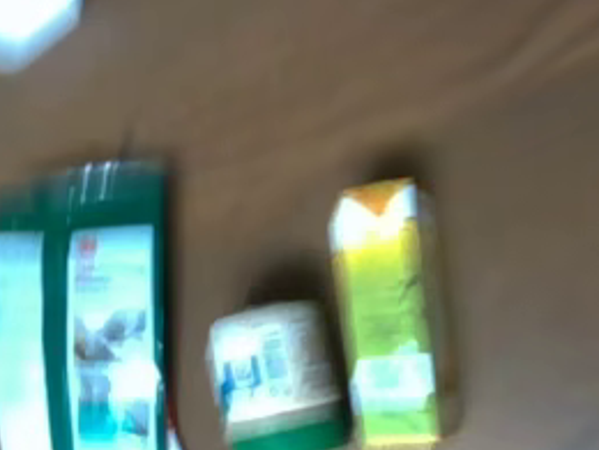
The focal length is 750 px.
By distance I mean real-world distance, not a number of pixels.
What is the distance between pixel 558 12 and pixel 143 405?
32.7cm

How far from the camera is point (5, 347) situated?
489 millimetres

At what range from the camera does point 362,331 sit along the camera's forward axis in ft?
1.27

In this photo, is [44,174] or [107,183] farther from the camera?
[44,174]

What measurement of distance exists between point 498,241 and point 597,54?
10.7 cm

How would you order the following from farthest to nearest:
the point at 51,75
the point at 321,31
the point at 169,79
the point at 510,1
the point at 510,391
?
the point at 51,75 > the point at 169,79 > the point at 321,31 > the point at 510,1 > the point at 510,391

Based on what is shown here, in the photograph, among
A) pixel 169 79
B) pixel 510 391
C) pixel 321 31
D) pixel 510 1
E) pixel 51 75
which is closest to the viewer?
pixel 510 391

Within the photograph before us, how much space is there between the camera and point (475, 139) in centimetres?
43.3

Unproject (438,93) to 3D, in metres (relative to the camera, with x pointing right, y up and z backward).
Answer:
(0.077, 0.073, -0.444)

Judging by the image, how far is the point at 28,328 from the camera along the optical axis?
482mm

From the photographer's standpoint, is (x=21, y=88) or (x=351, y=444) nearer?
(x=351, y=444)

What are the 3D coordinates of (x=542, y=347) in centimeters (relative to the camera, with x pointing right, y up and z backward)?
(12.6, -6.5, -40.5)

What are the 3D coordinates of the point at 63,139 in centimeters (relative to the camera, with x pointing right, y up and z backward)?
(-17.6, 6.3, -54.5)

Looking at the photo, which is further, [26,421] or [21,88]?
[21,88]

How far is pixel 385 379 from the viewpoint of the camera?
377mm

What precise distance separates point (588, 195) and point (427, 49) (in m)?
0.12

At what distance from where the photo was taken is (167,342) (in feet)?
1.61

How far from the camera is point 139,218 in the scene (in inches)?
18.53

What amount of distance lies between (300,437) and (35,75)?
352 millimetres

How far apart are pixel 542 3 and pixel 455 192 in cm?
10.9

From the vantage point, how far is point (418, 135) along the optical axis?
446mm

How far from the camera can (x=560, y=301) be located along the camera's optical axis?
0.41 m
